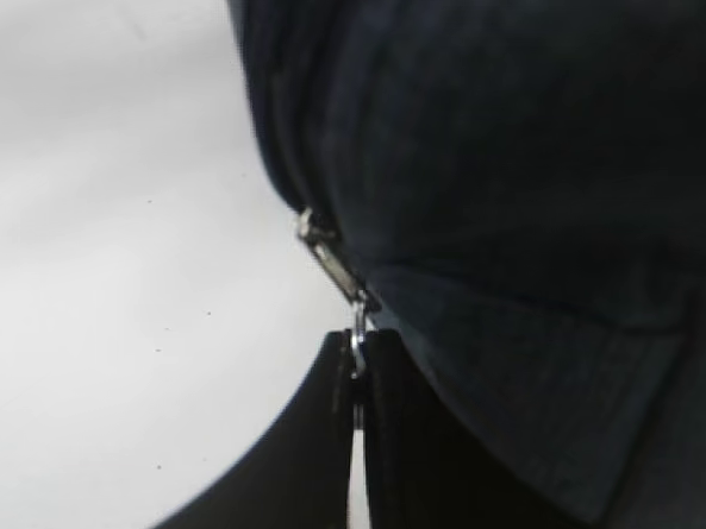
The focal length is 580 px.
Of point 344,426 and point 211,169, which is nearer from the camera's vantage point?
point 344,426

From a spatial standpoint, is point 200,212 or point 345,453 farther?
point 200,212

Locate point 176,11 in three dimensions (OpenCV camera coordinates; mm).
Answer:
(-86, -124, 286)

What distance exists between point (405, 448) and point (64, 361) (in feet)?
0.476

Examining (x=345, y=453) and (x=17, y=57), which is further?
(x=17, y=57)

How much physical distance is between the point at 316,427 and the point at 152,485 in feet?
0.325

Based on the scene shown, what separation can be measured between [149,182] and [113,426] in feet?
0.310

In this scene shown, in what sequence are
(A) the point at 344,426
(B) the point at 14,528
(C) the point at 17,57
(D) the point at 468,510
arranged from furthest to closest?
(C) the point at 17,57 > (B) the point at 14,528 > (A) the point at 344,426 > (D) the point at 468,510

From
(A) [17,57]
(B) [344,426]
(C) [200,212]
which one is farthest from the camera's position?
(A) [17,57]

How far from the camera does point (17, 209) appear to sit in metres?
0.226

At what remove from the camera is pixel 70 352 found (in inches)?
7.39

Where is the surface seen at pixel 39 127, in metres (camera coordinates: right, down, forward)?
(-0.132, -0.058, 0.251)

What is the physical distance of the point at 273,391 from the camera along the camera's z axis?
0.171 meters

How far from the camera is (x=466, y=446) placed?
0.079 metres

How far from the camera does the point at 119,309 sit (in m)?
0.194

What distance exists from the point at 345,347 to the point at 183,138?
15.8 cm

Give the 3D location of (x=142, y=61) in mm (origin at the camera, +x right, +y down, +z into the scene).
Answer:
(-96, -93, 268)

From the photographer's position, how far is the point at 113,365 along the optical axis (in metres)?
0.183

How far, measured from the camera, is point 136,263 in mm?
204

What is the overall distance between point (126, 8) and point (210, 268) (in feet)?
0.565

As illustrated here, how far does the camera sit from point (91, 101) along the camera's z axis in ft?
0.841

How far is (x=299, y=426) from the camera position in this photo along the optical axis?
83 millimetres

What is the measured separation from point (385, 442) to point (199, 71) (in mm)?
221
